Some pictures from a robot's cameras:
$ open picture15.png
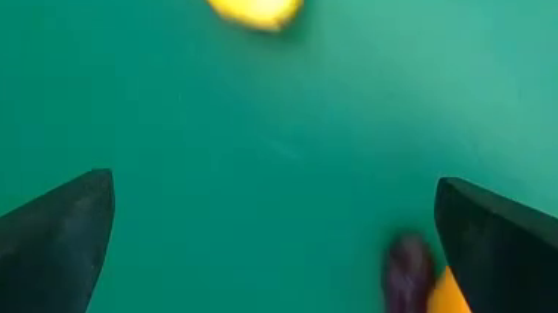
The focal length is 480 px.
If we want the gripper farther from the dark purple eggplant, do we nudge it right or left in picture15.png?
Left
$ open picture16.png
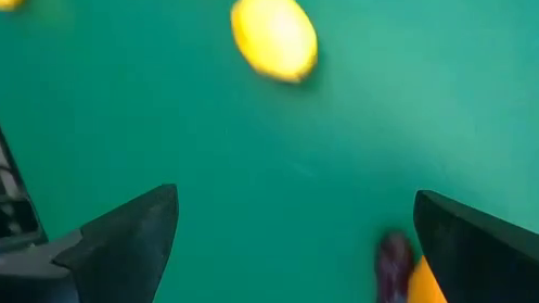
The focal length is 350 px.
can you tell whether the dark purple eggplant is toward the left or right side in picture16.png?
Right
